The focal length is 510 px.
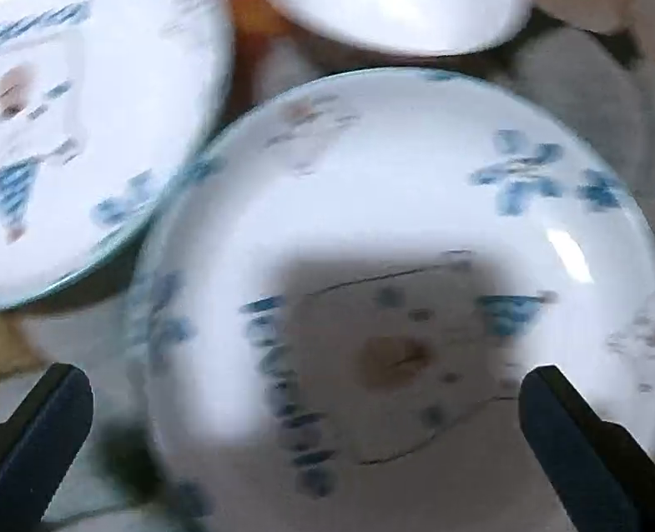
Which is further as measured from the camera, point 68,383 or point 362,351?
point 362,351

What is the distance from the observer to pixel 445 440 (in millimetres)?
173

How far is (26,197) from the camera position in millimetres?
176

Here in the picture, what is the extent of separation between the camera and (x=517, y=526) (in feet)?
0.519

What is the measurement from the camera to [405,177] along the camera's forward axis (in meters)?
0.193

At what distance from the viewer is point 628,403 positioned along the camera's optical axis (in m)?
0.163

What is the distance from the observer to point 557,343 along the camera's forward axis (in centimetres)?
18.6

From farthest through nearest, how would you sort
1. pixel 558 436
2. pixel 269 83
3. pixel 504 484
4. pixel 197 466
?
pixel 269 83
pixel 504 484
pixel 197 466
pixel 558 436

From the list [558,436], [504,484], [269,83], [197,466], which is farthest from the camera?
[269,83]

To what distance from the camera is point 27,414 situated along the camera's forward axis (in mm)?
83

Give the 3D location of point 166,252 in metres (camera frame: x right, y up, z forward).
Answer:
(-0.050, 0.004, 0.153)

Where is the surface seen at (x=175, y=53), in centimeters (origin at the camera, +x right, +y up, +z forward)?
(-6.2, 8.6, 19.1)

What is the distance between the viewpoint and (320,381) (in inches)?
6.83

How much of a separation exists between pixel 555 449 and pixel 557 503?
0.302ft

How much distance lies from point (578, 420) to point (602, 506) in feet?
0.060

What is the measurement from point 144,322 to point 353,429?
0.257ft

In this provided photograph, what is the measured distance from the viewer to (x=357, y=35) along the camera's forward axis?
20.4 cm

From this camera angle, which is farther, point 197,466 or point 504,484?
point 504,484

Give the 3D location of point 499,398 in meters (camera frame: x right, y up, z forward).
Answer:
(0.064, -0.050, 0.179)

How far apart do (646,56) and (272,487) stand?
30.5cm

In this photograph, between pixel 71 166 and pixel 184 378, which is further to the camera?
pixel 71 166

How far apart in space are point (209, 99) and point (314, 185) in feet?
0.162
